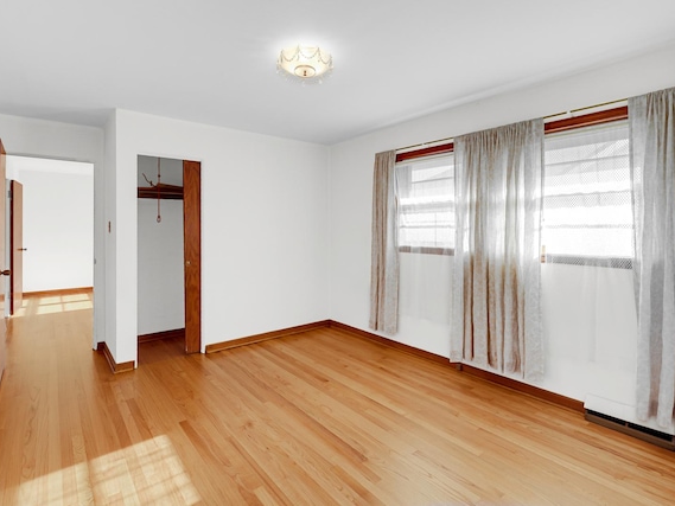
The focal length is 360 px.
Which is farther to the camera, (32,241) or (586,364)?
(32,241)

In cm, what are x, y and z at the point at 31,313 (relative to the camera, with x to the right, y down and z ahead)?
(-503, 99, 606)

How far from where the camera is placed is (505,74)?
9.00 ft

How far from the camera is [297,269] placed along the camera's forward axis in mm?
4907

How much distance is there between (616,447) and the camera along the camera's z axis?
2.29 metres

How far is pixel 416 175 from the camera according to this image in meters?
3.93

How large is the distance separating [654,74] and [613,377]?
2071mm

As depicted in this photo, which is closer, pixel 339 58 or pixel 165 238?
pixel 339 58

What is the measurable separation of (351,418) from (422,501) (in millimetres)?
885

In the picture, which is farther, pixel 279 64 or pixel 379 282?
pixel 379 282

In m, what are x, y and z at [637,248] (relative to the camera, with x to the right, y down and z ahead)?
(1.97, -0.03, 2.37)

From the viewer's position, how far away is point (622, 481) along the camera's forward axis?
1.97 meters

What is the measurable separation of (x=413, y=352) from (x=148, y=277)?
133 inches

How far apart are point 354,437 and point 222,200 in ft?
9.59

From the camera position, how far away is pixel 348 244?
4.90m

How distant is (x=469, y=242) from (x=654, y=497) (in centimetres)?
207

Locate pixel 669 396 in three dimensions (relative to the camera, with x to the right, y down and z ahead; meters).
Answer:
(2.04, 0.88, 2.21)

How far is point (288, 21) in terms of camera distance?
206 centimetres

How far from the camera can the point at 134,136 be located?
3583 millimetres

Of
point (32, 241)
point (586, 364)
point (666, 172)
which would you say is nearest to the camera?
point (666, 172)

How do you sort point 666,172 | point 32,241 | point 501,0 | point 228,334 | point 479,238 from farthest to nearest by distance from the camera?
point 32,241 > point 228,334 > point 479,238 > point 666,172 > point 501,0

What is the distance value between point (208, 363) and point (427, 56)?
3.43 metres

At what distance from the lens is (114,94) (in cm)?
312
